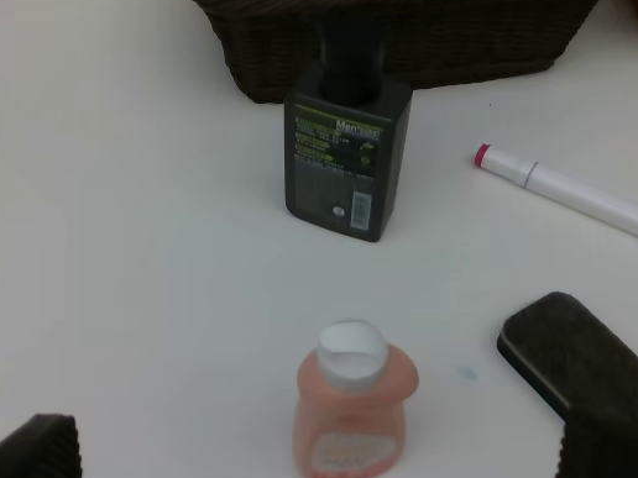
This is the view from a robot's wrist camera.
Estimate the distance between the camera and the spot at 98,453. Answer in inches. approximately 15.4 inches
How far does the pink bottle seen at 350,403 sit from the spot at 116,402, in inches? approximately 6.3 inches
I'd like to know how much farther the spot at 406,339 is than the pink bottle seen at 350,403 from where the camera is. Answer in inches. approximately 5.3 inches
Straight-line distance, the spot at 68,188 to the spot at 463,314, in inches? approximately 10.9 inches
